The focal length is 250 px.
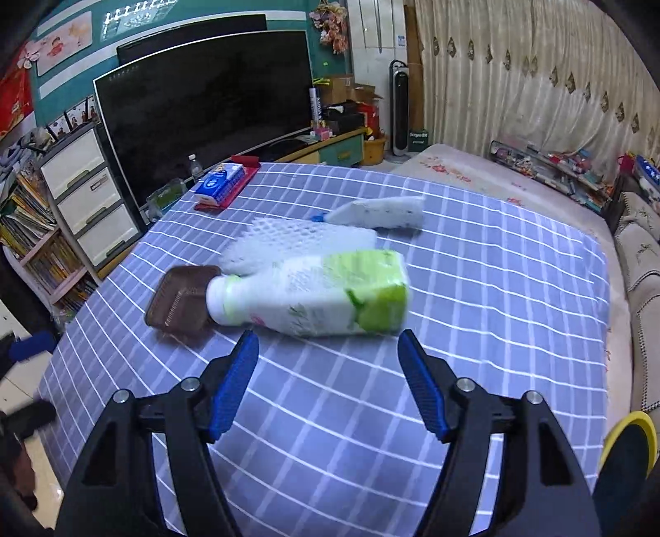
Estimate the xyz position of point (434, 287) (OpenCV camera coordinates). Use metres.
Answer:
(0.095, 0.015, 0.210)

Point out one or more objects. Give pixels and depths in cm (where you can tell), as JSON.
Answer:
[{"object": "brown square plastic tray", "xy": [179, 299], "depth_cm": 22.0}, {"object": "white speckled wrapper", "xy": [381, 212], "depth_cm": 25.0}, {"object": "green label", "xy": [375, 293], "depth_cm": 15.5}, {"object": "yellow-rimmed dark bin", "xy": [629, 454]}]

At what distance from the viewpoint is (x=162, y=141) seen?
104.9 centimetres

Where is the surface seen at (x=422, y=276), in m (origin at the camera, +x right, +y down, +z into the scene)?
(0.086, 0.005, 0.220)

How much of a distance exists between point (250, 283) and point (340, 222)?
125 mm

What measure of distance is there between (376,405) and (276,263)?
123 millimetres

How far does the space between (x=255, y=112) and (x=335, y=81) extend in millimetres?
653

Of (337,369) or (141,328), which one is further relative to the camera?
(141,328)

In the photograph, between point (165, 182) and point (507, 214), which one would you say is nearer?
point (507, 214)

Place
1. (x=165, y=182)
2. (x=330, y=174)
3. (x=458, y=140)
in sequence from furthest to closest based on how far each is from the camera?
(x=458, y=140) > (x=165, y=182) > (x=330, y=174)

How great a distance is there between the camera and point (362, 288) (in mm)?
157

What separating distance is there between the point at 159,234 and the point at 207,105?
130.3 cm

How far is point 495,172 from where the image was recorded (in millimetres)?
1574

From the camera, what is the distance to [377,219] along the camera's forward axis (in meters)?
0.26

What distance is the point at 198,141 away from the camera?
48.02 inches

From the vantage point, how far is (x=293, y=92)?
1.47 m

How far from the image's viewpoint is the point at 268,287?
0.17 metres

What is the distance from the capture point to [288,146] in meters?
1.53
